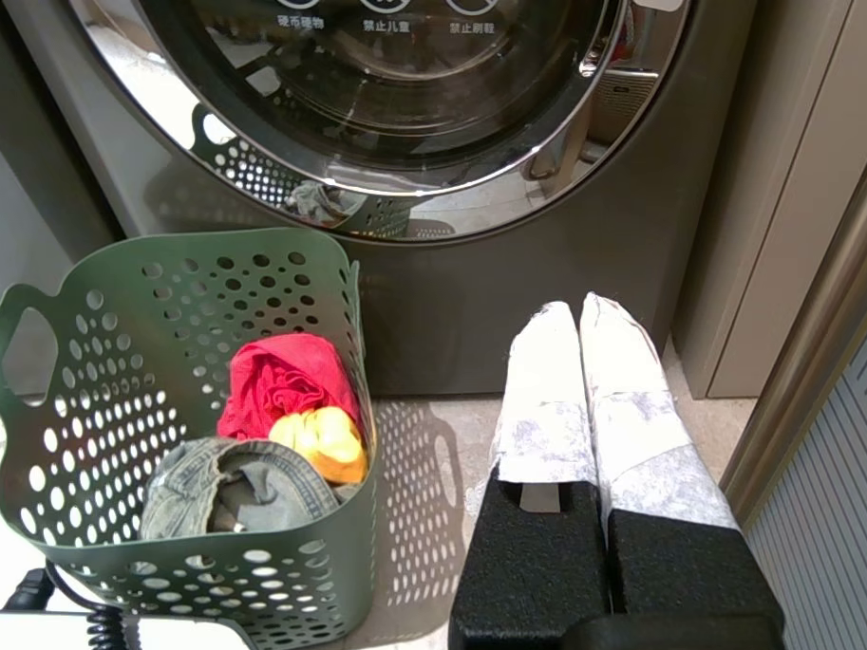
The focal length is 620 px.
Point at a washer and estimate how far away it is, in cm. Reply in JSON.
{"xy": [480, 134], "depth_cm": 60.2}
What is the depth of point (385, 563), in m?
0.715
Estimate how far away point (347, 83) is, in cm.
56.0
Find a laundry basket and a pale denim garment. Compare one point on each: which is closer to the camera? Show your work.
Laundry basket: pixel (171, 297), depth ≈ 67.7 cm
Pale denim garment: pixel (231, 485), depth ≈ 60.1 cm
Compare the depths: 60.1 < 67.7
Closer to the camera: pale denim garment
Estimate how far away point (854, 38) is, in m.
0.537
